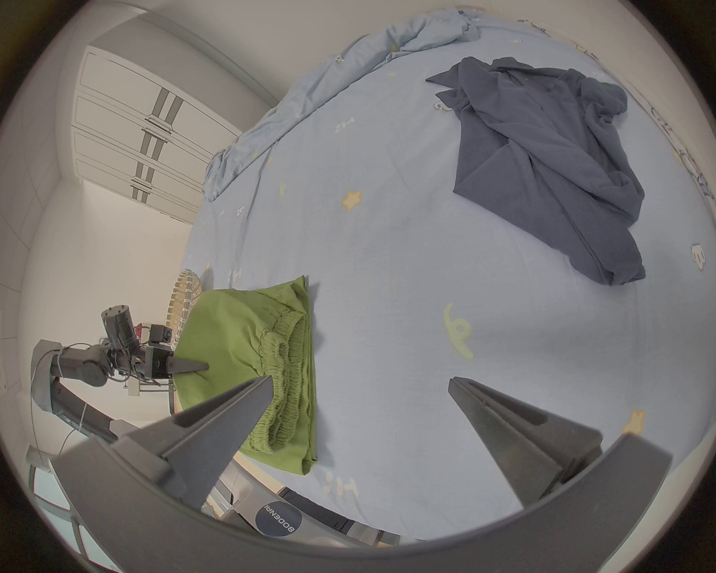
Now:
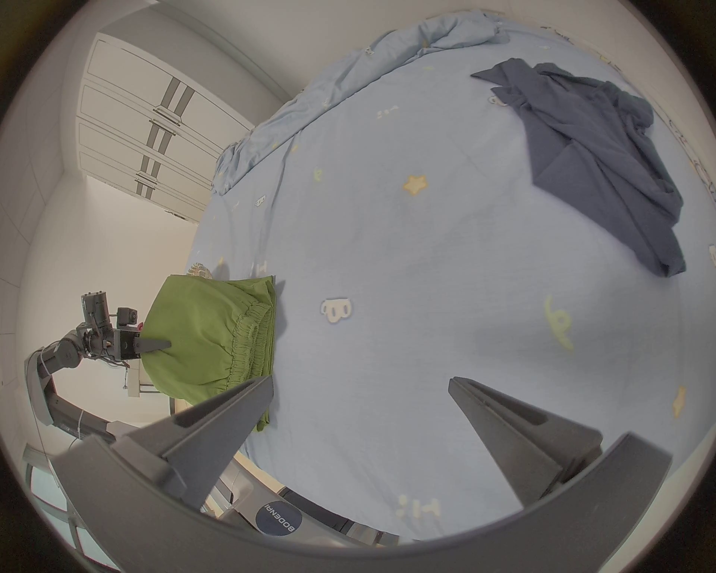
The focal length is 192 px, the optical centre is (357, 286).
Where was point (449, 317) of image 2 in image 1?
[360, 320]
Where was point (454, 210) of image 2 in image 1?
[376, 224]
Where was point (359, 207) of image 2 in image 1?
[307, 222]
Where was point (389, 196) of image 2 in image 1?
[329, 212]
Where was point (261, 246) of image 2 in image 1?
[238, 254]
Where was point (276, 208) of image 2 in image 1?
[250, 220]
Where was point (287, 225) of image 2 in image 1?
[256, 236]
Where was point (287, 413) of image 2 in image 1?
hidden
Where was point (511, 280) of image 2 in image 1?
[415, 289]
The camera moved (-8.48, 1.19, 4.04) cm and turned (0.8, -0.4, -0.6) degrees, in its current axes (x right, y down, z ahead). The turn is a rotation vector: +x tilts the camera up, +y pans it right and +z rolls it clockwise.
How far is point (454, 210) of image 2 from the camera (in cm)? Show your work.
In image 1: (376, 224)
Lens distortion: too large to triangulate
Depth ≈ 20.0 cm
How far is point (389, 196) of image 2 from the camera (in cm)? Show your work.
In image 1: (329, 212)
Lens distortion: small
With the camera's turn undone = (329, 212) rotated by (-0.8, 0.4, 0.6) degrees = (331, 215)
Shift in x = 331 - 389 = -58 px
Pixels from centre = 331 - 357 = -26 px
Depth = (focal length * move right - pixels from centre * move ahead) / shift = (192 * (-8.48) - (-26) * 4.04) / (-58) = (-1628.16 - (-105.04)) / (-58) = -1523.12 / (-58) = 26.3 cm
